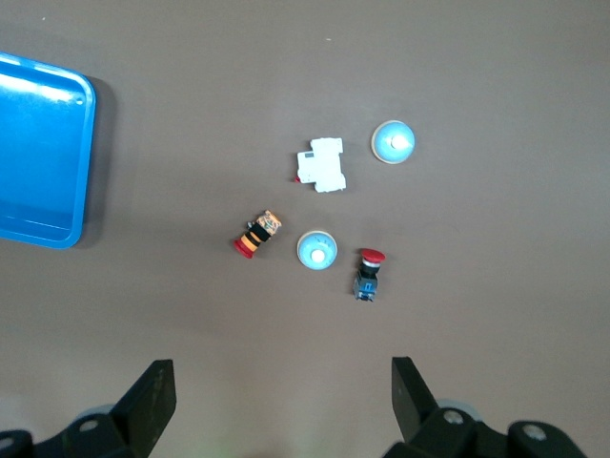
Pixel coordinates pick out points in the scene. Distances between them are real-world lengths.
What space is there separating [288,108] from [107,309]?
44.8 cm

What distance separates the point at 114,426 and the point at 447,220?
575 mm

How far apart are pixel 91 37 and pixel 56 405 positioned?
2.040 ft

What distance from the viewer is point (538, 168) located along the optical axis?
23.00 inches

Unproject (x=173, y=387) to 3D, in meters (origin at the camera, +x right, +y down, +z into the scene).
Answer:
(-0.055, 0.065, 0.151)

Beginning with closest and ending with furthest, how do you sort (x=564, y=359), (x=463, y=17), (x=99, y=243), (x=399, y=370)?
1. (x=399, y=370)
2. (x=463, y=17)
3. (x=99, y=243)
4. (x=564, y=359)

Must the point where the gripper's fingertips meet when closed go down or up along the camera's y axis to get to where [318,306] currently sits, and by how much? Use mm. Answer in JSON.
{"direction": "down", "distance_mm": 70}

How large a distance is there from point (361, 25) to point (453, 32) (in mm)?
136

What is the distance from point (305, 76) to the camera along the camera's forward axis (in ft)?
1.79

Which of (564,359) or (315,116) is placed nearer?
(315,116)

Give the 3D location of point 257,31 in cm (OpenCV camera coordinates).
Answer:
(-7.2, -28.8, 53.2)

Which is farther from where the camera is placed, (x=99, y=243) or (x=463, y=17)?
(x=99, y=243)

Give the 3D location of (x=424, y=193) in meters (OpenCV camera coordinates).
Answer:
(0.188, -0.060, 0.589)

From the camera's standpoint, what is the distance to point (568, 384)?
0.67 m

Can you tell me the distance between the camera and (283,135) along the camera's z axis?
0.56 m

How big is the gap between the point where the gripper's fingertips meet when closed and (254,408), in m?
0.57

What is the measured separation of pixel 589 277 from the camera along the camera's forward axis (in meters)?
0.63

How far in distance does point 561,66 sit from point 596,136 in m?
0.12

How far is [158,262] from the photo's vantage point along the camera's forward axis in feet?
1.98

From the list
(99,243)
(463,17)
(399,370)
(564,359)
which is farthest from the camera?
(564,359)

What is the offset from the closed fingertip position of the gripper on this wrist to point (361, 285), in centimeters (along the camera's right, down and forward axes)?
(9.7, 2.8, 42.1)

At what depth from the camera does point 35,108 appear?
1.782 ft

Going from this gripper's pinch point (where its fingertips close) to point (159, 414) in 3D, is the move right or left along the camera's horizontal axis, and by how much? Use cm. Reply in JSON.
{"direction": "left", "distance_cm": 4.3}

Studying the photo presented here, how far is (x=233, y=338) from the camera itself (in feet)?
2.09

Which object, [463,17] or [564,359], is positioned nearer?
[463,17]

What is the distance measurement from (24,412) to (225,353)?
1.259ft

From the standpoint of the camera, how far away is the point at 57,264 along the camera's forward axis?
1.967ft
